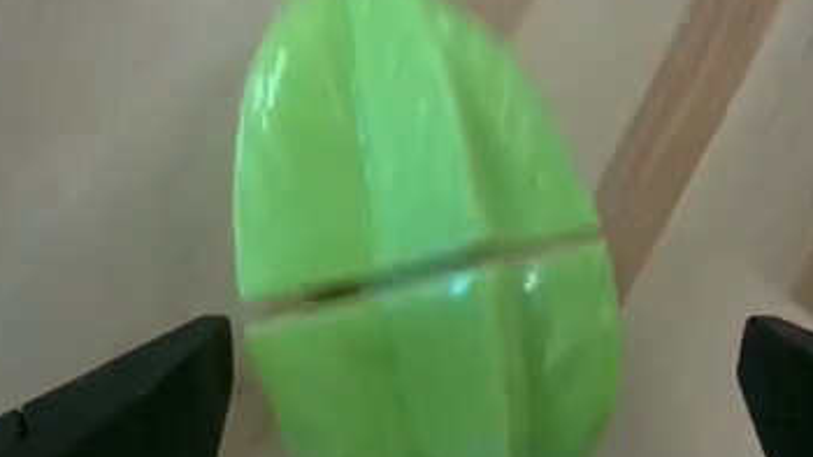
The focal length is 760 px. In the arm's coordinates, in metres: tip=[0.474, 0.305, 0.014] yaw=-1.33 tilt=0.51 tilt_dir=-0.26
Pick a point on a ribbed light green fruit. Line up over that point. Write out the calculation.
Ribbed light green fruit: at (416, 209)
Spot straight below the gripper: (505, 355)
Offset right in the image ≈ -0.016 m
Offset up in the image ≈ 0.019 m
Image right, in the arm's axes = (cos(yaw), sin(yaw)) = (cos(-1.33), sin(-1.33)) = (0.238, -0.971)
Image up, in the arm's axes = (-sin(yaw), cos(yaw)) = (0.971, 0.238)
Move = offset right × image right + offset up × image up = -0.016 × (0.238, -0.971) + 0.019 × (0.971, 0.238) = (0.015, 0.020) m
Goal = tip + move = (0.474, 0.305) + (0.015, 0.020) = (0.489, 0.325) m
Length of the move = √(0.015² + 0.020²) = 0.025 m
Already lined up (within 0.02 m)? 0.025 ≥ 0.02, so no
